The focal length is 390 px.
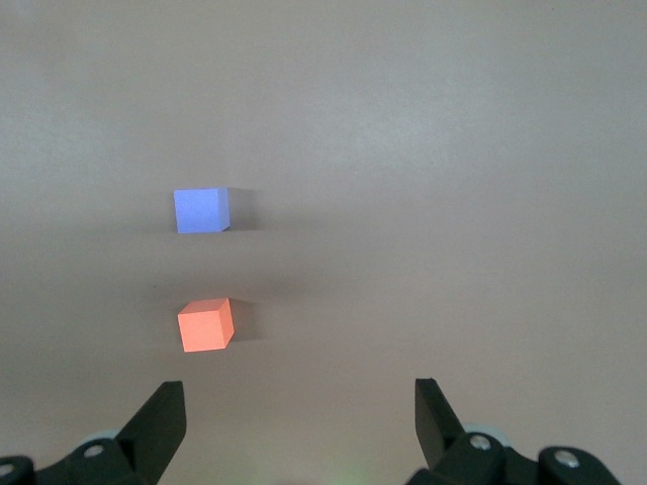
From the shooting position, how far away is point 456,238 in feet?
2.005

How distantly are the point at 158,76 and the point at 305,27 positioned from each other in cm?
22.5

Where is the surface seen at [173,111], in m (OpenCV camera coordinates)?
(-0.226, -0.196, 0.576)

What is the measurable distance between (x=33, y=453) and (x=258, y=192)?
0.626 m

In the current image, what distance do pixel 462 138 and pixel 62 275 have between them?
0.666 meters

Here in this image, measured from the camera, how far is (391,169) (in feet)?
1.938

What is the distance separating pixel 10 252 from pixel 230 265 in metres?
0.355

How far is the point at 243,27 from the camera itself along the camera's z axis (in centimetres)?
55.2

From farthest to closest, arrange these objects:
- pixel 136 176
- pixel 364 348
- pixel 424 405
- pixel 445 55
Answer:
pixel 364 348
pixel 136 176
pixel 445 55
pixel 424 405

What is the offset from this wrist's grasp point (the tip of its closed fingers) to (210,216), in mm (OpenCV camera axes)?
(-149, -98, 378)

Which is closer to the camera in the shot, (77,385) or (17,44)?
(17,44)

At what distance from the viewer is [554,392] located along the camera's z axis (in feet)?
2.175

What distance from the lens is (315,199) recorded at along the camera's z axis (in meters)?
0.601

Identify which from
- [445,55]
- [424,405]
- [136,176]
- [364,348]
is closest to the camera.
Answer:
[424,405]

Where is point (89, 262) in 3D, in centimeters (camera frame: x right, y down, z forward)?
(-38.0, 2.9, 62.4)

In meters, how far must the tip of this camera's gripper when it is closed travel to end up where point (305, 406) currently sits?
0.556

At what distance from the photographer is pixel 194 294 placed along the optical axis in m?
0.634

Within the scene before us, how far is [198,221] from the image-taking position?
1.784ft

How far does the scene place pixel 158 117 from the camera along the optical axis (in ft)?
1.898

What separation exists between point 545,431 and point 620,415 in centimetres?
12.9

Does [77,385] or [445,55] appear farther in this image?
[77,385]

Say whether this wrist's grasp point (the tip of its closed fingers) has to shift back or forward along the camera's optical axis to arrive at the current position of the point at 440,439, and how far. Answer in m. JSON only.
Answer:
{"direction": "back", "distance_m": 0.048}

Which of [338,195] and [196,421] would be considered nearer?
[338,195]

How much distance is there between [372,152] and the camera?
0.586 metres

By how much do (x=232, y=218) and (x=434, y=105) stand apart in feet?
1.139

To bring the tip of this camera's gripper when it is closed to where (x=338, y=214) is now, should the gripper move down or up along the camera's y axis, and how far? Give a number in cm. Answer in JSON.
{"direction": "up", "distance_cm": 10.5}

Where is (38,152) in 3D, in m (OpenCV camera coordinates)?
(-0.437, -0.140, 0.590)
